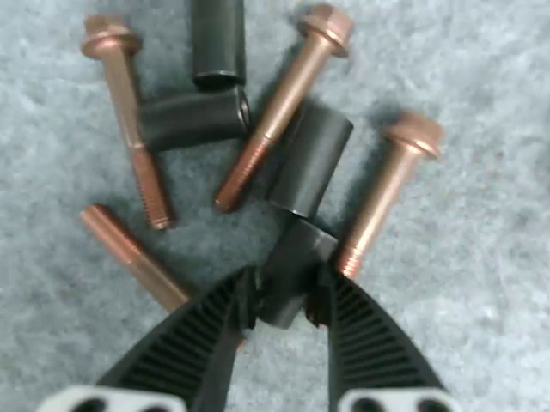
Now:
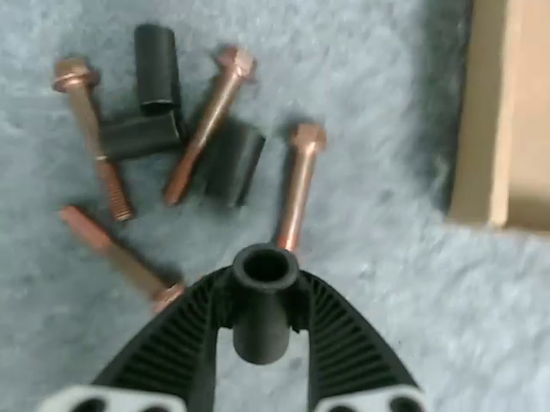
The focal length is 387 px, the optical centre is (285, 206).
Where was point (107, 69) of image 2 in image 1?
[154, 32]
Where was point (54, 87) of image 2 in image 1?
[84, 51]
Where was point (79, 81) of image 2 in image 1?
[115, 44]
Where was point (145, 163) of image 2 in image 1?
[194, 156]
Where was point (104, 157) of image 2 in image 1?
[141, 145]
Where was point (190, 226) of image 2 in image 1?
[246, 241]
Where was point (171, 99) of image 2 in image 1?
[235, 72]
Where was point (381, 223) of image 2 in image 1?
[511, 257]
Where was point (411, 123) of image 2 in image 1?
out of view
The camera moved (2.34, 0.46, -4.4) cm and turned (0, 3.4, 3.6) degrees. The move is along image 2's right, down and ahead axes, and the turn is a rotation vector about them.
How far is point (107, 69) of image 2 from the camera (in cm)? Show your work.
Same point in image 1: (154, 32)
Lens distortion: small
With the camera's turn undone = (154, 32) rotated by (0, -3.4, -3.6) degrees = (117, 37)
Disparity in y = 37 - 69 = -32 px
Pixels from centre = 37 - 206 = -169 px
Depth = (focal length · move down - pixels from centre · move ahead) / disparity = (387 · 0.46 - (-169) · (-4.4)) / (-32) = (178.02 - 743.6) / (-32) = -565.58 / (-32) = 17.7 cm
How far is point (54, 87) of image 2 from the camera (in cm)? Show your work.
Same point in image 1: (84, 51)
Lens distortion: small
With the camera's turn undone = (84, 51) rotated by (0, -3.4, -3.6) degrees = (44, 60)
Disparity in y = 60 - 87 = -27 px
Pixels from centre = 60 - 206 = -146 px
Depth = (focal length · move down - pixels from centre · move ahead) / disparity = (387 · 0.46 - (-146) · (-4.4)) / (-27) = (178.02 - 642.4) / (-27) = -464.38 / (-27) = 17.2 cm
